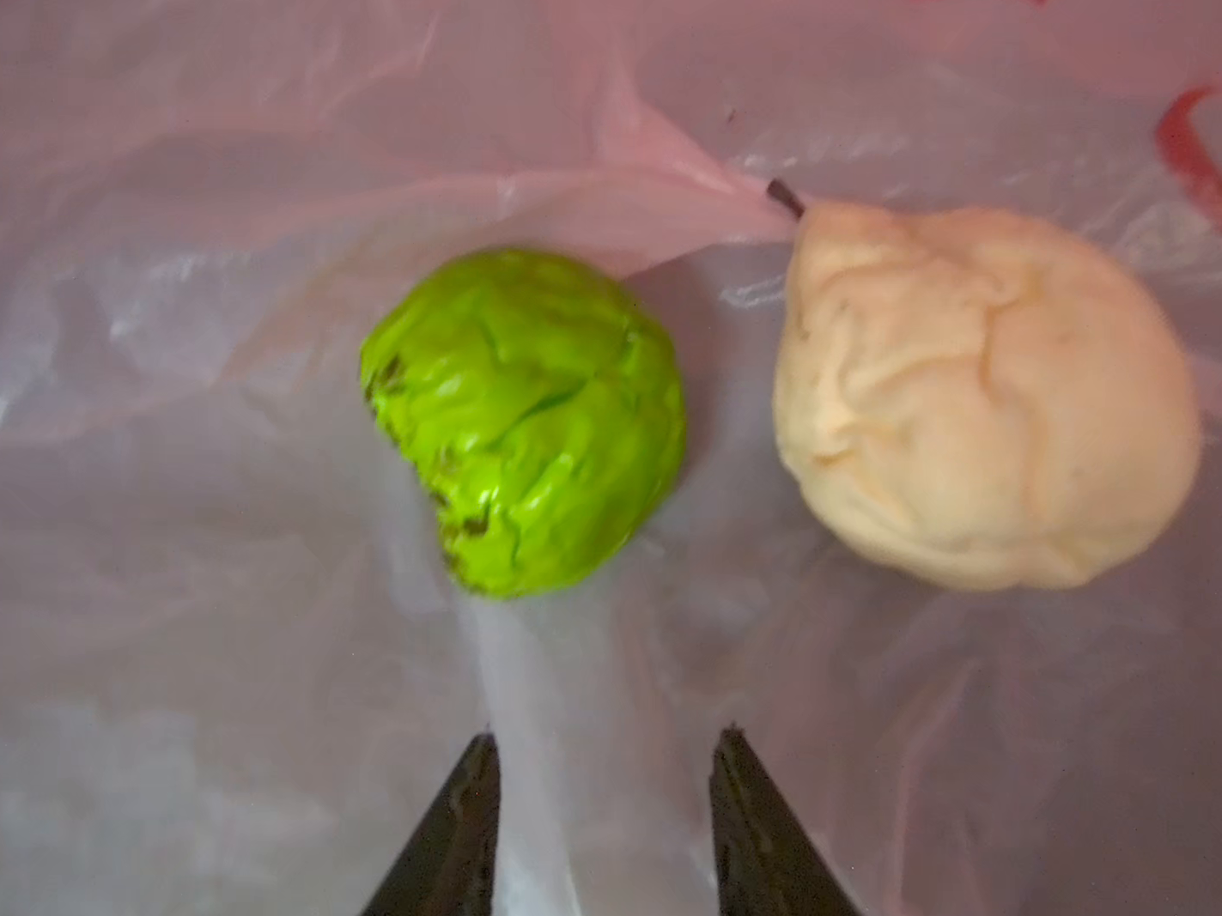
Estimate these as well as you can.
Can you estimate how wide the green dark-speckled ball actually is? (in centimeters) 5.9 centimetres
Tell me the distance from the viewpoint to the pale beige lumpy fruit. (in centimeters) 9.3 centimetres
